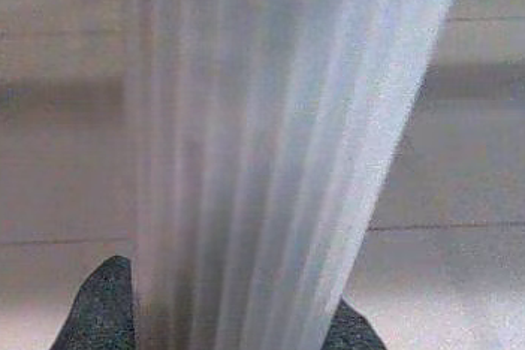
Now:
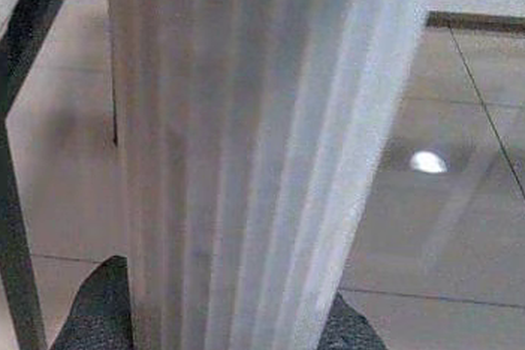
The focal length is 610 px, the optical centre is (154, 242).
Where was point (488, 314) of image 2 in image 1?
hidden
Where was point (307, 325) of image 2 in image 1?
on the gripper
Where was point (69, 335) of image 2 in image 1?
on the gripper
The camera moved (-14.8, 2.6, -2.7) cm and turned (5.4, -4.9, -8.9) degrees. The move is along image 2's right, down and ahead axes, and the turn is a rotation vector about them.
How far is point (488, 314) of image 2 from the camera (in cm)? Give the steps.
Match in image 1: hidden, so can't triangulate
Depth ≈ 91.7 cm
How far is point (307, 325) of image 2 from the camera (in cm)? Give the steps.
Match in image 1: it moves with the camera, so can't triangulate
Depth ≈ 6.0 cm
